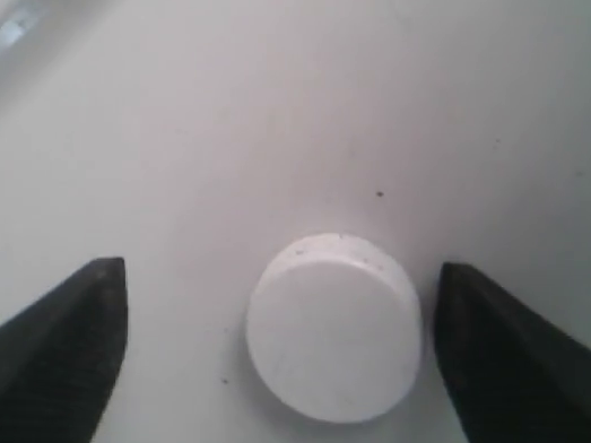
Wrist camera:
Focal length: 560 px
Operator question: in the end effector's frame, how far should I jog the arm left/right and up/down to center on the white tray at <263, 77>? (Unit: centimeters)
0.6 cm left / 4.2 cm up
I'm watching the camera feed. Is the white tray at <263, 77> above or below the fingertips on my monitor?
above
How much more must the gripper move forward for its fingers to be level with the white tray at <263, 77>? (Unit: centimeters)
2.9 cm
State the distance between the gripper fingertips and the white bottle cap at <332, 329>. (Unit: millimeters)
15 mm
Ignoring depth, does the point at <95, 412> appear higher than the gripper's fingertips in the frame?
no
